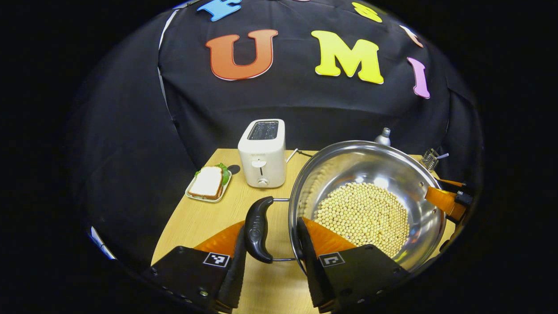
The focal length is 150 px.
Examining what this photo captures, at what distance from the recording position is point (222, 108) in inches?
22.28

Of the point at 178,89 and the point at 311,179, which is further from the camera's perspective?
the point at 178,89

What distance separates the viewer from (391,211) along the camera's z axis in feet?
0.552

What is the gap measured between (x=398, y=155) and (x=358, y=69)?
53.7 cm

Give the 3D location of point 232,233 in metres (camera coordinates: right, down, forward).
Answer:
(-0.042, 0.076, 0.104)

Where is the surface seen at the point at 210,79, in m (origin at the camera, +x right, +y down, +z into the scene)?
(-0.298, -0.388, 0.483)

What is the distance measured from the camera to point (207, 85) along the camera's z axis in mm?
497

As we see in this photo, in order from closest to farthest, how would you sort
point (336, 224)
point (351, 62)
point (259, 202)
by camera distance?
point (259, 202) → point (336, 224) → point (351, 62)

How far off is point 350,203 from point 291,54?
615 mm

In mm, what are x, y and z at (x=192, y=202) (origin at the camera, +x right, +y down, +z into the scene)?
(-264, 155, 357)

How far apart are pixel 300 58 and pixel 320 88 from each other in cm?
17.0

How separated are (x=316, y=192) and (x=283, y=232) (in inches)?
7.23

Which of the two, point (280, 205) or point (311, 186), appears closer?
point (311, 186)

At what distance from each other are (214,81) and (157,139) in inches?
15.36

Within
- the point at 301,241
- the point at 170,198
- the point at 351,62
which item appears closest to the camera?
the point at 301,241

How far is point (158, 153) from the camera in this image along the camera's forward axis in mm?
478

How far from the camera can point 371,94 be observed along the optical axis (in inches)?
20.20

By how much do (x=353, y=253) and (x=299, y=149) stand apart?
645 millimetres

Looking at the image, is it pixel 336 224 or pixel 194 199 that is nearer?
pixel 336 224

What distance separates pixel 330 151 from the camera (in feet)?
0.614

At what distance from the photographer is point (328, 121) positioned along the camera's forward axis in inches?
23.69

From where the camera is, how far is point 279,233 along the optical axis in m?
0.291

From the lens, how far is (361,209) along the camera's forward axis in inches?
7.13
